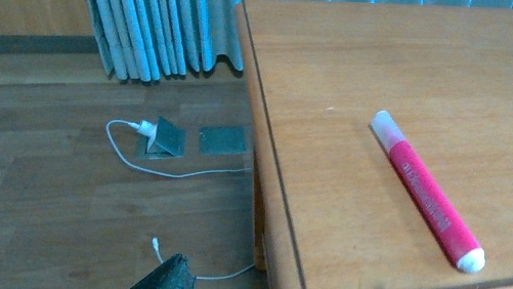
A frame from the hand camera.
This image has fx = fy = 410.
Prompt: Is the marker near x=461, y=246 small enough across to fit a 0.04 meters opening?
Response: yes

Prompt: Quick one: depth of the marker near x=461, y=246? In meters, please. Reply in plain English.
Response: In this image, the depth of the marker near x=461, y=246 is roughly 0.220 meters.

